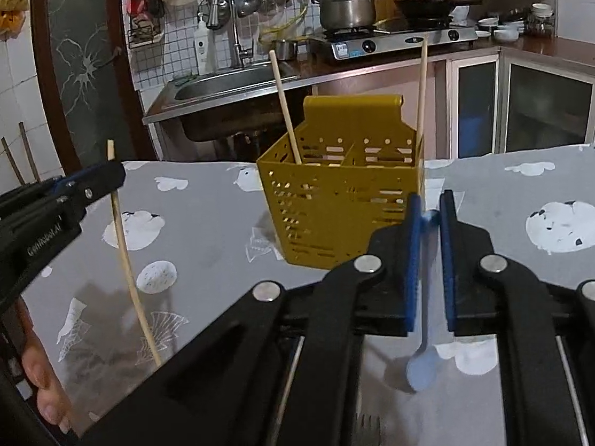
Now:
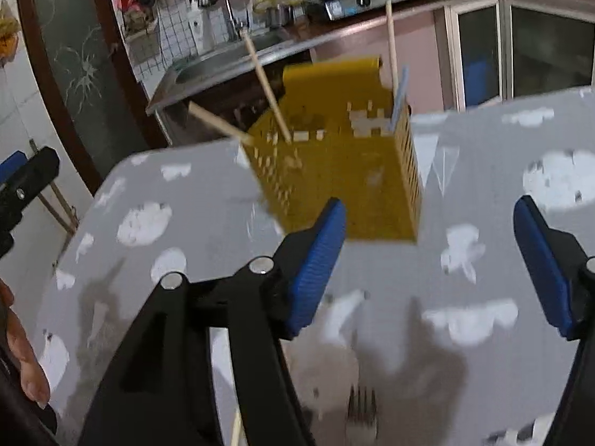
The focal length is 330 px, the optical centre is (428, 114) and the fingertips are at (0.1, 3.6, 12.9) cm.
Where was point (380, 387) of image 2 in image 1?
[383, 415]
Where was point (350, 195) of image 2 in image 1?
[361, 228]
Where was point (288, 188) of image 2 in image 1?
[295, 215]
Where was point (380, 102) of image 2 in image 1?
[397, 141]
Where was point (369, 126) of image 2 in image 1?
[383, 163]
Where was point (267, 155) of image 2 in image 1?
[280, 180]
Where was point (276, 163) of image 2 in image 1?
[288, 189]
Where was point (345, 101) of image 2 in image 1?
[362, 136]
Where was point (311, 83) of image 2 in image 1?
[331, 112]
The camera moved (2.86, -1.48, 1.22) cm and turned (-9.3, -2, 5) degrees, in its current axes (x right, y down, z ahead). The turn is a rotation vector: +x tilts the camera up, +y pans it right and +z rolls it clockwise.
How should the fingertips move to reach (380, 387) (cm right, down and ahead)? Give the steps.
Same point in image 1: (383, 415)
Lens distortion: too large to triangulate
Depth ~ 18.3 cm
Right of the camera ~ -3.6 cm
Down from the camera ~ 20.7 cm
Offset = (right, down, depth) - fingertips = (-3.6, 20.7, 18.3) - (0.1, 3.6, 12.9) = (-3.7, 17.1, 5.4) cm
Is that point where the fingertips would close? no
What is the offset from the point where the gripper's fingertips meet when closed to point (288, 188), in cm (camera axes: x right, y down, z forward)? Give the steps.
Same point in image 1: (295, 215)
Lens distortion: too large to triangulate
Depth ~ 29.0 cm
Right of the camera ~ -13.4 cm
Down from the camera ~ 7.1 cm
Offset = (right, down, depth) - fingertips = (-13.4, 7.1, 29.0) - (0.1, 3.6, 12.9) = (-13.5, 3.5, 16.1) cm
Is that point where the fingertips would close? no
